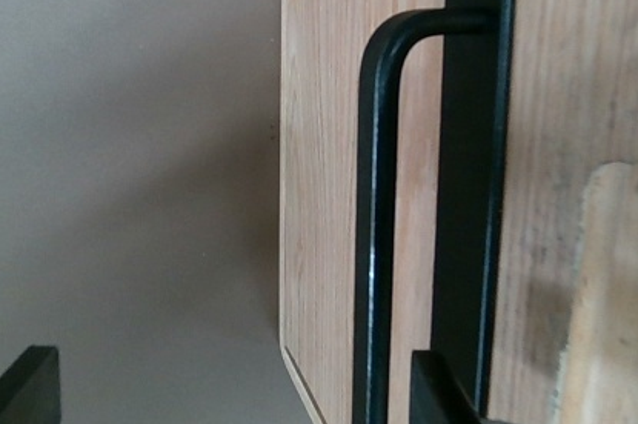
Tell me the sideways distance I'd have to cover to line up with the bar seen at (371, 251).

To be in line with the bar seen at (371, 251), the fingertips should slide 4 cm right.

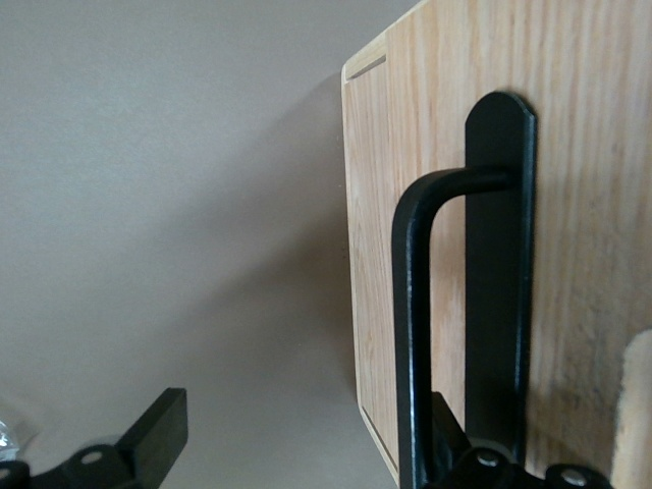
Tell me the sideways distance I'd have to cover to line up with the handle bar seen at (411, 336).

To be in line with the handle bar seen at (411, 336), the fingertips should slide 4 cm right.

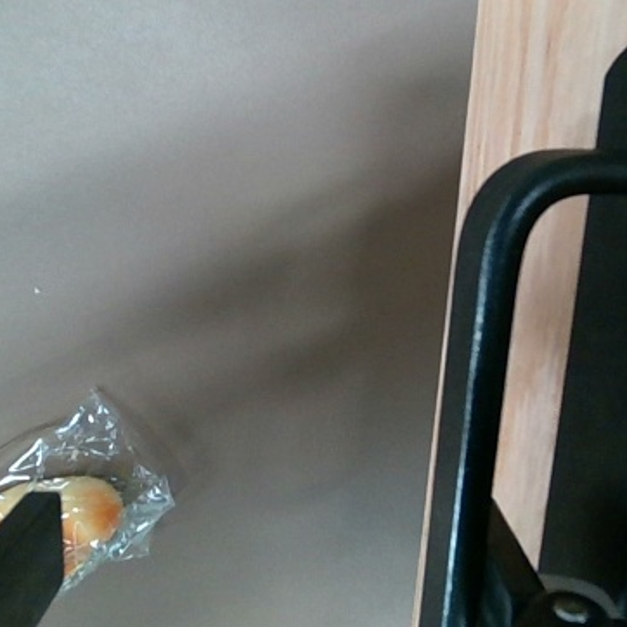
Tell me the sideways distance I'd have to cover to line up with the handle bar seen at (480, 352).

To be in line with the handle bar seen at (480, 352), the fingertips should slide 4 cm right.

